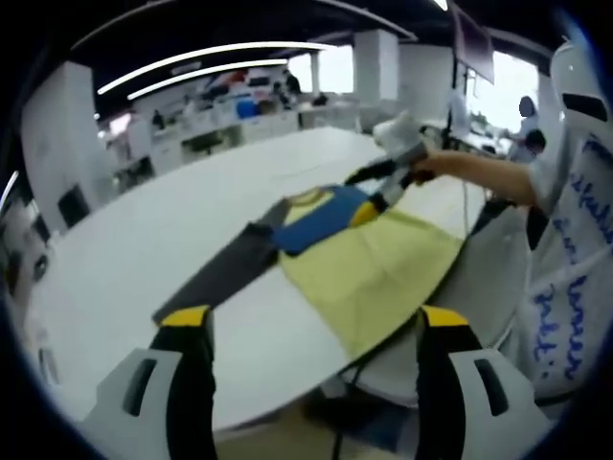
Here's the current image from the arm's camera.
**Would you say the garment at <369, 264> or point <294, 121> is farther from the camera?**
I'd go with point <294, 121>.

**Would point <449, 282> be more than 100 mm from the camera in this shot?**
yes

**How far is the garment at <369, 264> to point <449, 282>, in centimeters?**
Somewhere around 17.5 cm.

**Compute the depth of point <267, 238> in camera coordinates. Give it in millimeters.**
About 449 mm from the camera.

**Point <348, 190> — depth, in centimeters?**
It's roughly 60.5 cm from the lens.

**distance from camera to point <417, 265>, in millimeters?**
Close to 367 mm.

